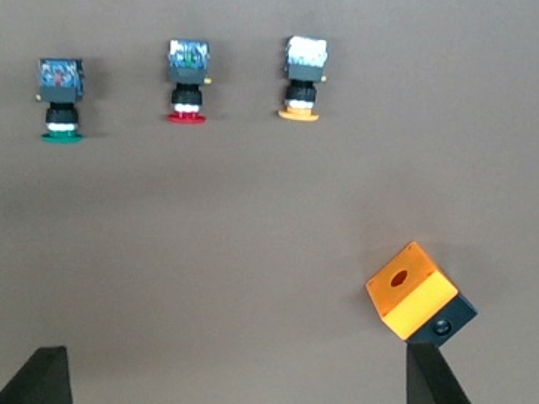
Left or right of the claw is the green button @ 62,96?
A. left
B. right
A
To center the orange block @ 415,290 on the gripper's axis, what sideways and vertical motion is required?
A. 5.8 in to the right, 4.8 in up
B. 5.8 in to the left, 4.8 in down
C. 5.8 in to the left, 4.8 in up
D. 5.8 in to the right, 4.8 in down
D
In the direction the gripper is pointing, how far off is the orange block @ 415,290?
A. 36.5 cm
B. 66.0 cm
A
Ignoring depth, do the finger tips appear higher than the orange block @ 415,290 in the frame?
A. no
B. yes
A
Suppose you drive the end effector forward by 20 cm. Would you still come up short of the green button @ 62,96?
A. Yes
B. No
A
